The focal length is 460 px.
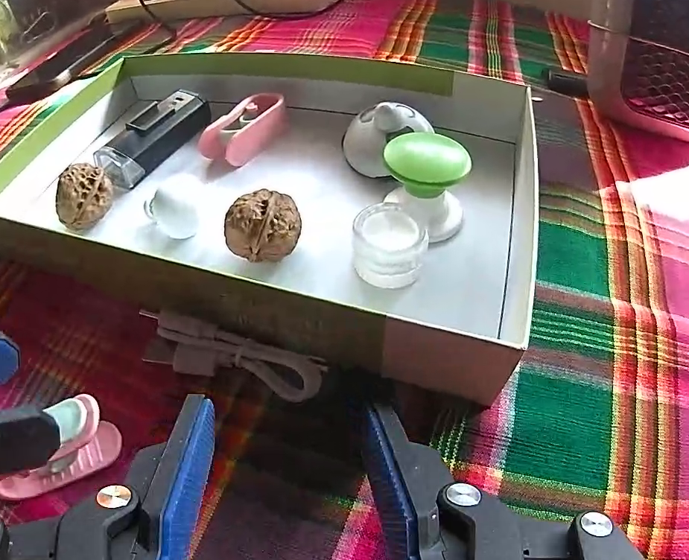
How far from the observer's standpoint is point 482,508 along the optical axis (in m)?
0.07

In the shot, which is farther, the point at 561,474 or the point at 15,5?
the point at 15,5

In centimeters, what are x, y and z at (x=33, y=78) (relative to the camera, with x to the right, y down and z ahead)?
(-27.2, -18.7, 31.4)

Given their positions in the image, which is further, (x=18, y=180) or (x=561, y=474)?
(x=18, y=180)

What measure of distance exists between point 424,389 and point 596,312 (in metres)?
0.08

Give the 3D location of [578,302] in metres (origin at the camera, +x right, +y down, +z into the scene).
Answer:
(0.090, 0.008, 0.160)

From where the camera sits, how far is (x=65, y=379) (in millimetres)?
143

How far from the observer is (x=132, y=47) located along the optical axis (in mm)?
359

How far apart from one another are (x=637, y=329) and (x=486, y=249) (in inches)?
2.74

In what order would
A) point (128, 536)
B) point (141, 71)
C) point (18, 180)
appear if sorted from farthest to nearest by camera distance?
point (141, 71)
point (18, 180)
point (128, 536)

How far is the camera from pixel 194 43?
1.104 feet

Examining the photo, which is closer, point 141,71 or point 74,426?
point 74,426

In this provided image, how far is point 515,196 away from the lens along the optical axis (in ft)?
0.64

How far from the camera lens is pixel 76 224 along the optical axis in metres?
0.18

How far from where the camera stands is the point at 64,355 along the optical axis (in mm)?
150

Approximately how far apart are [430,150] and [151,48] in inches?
12.19

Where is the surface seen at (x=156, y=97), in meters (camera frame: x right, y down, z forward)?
(-0.118, -0.120, 0.263)

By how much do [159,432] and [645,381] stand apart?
16.9 cm

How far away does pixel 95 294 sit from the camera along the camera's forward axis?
0.17 metres

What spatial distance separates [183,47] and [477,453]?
368 millimetres

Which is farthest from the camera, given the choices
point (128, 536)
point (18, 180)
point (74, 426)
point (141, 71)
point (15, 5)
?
point (15, 5)

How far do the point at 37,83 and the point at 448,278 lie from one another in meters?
0.37

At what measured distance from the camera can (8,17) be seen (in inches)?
15.41
